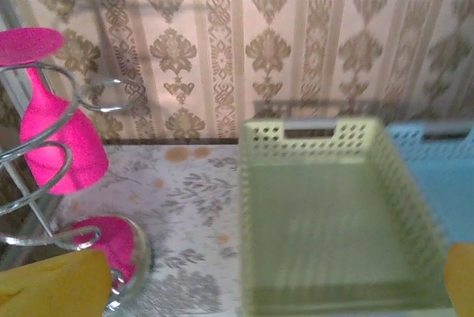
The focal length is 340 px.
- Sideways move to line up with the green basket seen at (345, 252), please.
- Right by 9.2 centimeters.
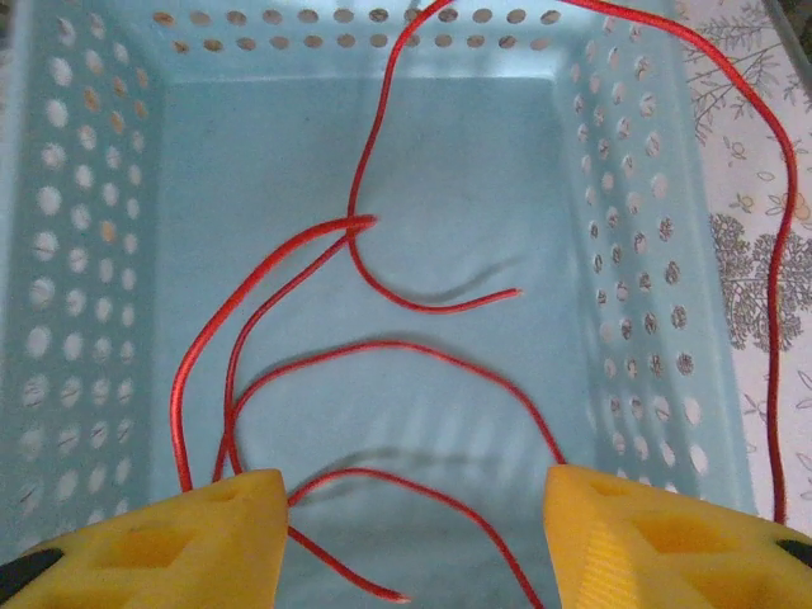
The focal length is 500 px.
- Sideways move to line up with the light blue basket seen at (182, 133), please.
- Left by 10.5 centimeters.
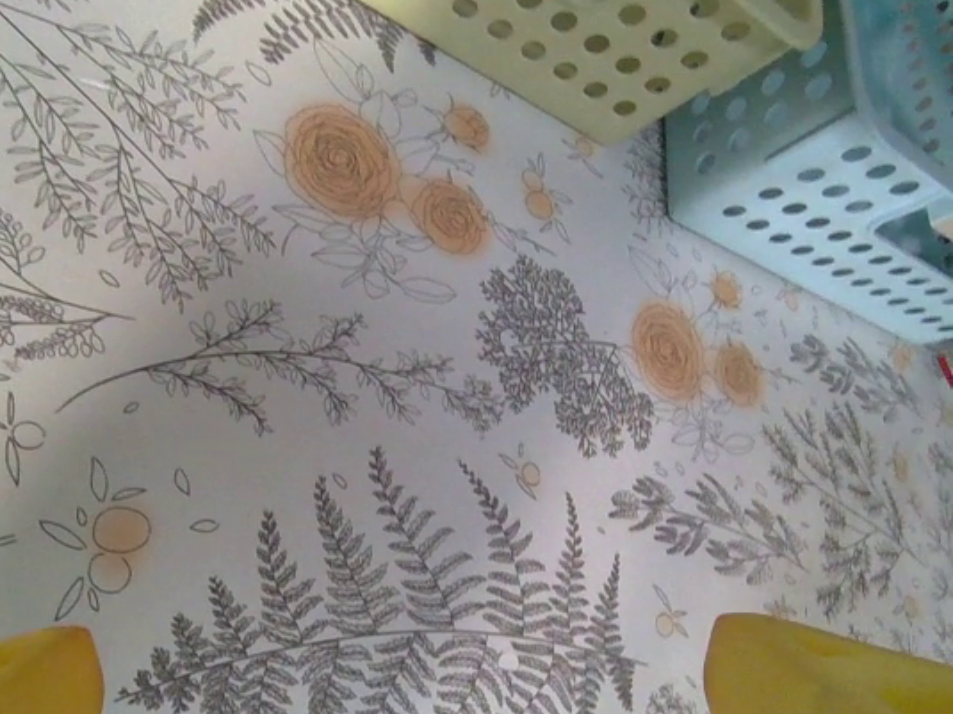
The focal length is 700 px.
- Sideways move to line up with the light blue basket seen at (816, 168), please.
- Right by 14.9 centimeters.
